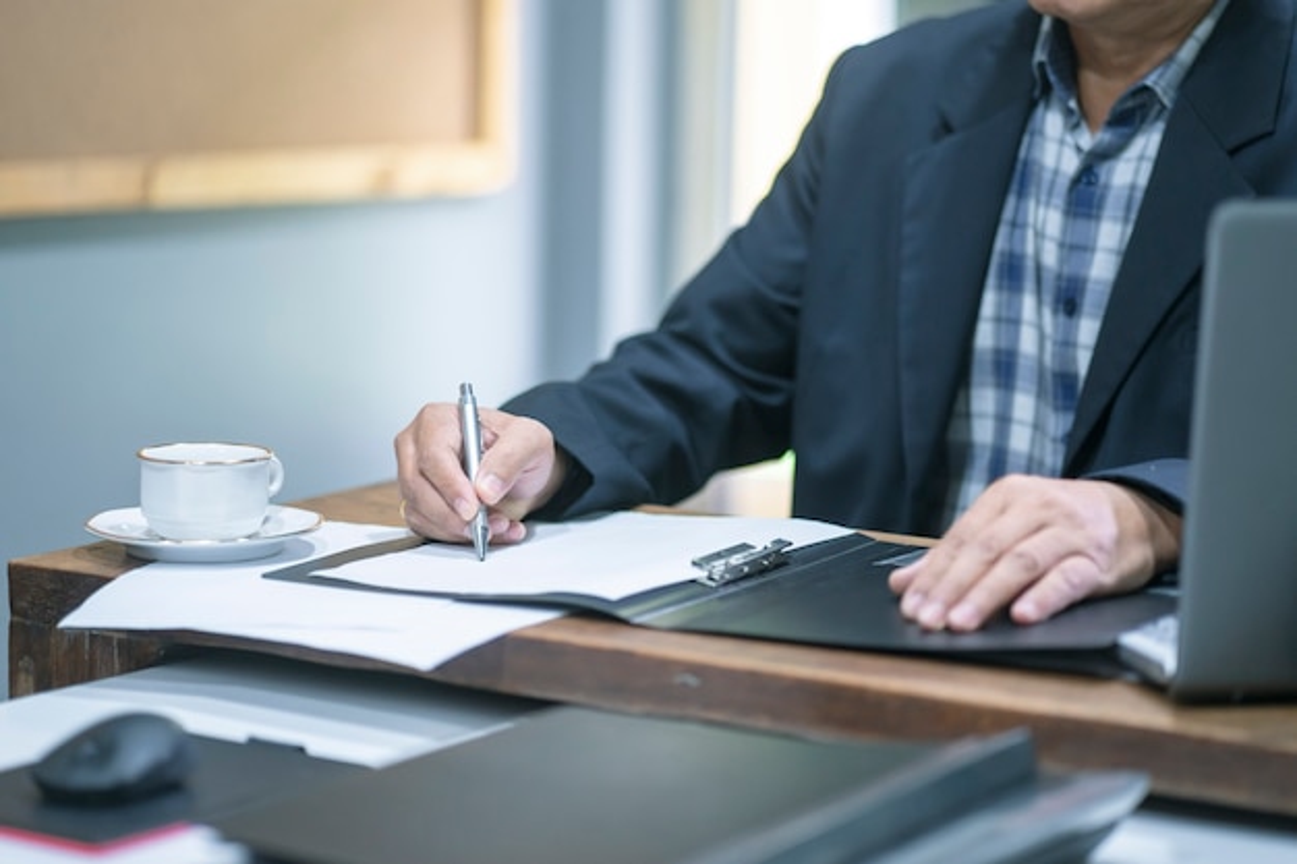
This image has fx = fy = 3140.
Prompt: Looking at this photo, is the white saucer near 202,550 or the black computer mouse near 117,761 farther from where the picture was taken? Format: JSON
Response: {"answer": "white saucer"}

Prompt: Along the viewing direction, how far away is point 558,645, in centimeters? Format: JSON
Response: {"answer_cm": 159}

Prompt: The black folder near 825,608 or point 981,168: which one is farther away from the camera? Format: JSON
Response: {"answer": "point 981,168"}

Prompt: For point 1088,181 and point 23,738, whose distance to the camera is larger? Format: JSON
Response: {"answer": "point 1088,181"}

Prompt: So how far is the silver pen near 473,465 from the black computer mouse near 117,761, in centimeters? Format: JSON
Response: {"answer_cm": 45}

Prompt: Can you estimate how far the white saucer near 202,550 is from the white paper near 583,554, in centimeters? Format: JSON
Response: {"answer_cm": 22}

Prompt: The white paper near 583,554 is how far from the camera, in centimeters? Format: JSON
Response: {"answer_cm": 180}

